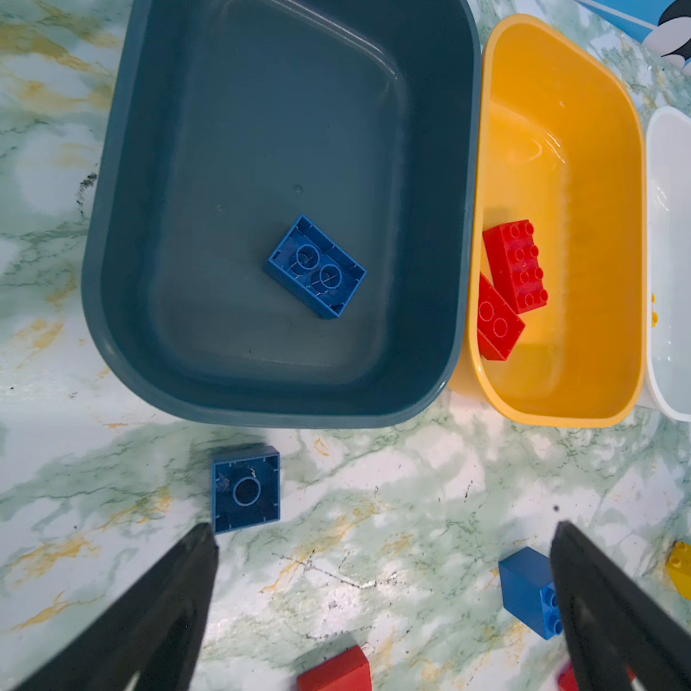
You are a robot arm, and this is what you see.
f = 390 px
Question: Which side of the jaws is the blue lego at (x=309, y=265) on in the picture, left or right?
Answer: left

Question: In the frame, is the small square blue brick at (x=248, y=469) to the right or to the left of the red lego at (x=509, y=240)?
Answer: left

Question: Which vertical direction, in this photo, should the gripper move to close the distance between itself and the blue lego at (x=309, y=265)?
Answer: up

Question: Given the small square blue brick at (x=248, y=469), is the blue lego at (x=309, y=265) down or up from it in the picture?
Answer: up

Question: In the photo, compared with the small square blue brick at (x=248, y=469), is the red lego at (x=509, y=240) down or up?
Answer: up

